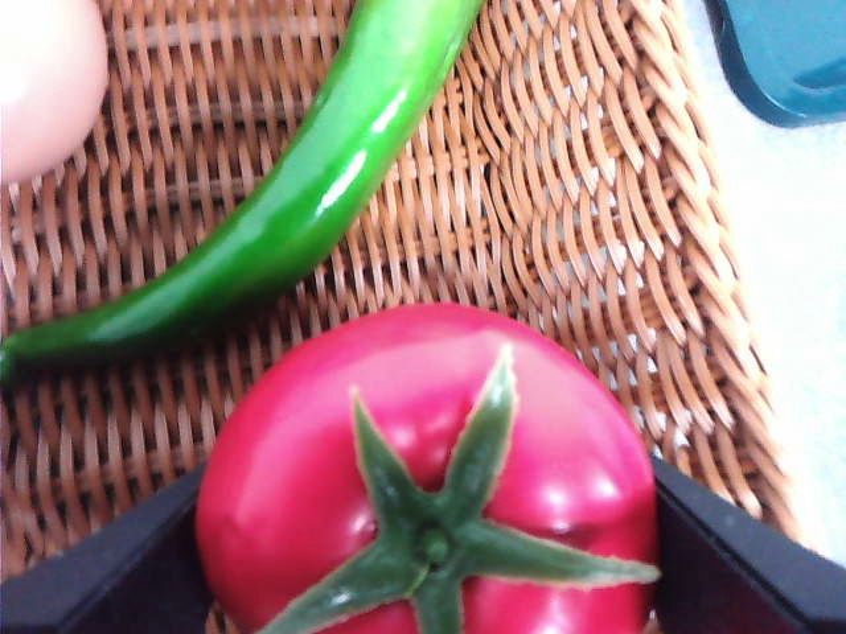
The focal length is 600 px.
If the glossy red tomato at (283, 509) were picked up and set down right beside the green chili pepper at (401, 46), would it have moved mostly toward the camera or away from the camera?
away from the camera
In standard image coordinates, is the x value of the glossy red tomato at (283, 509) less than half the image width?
yes
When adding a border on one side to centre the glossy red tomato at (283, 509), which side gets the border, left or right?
left
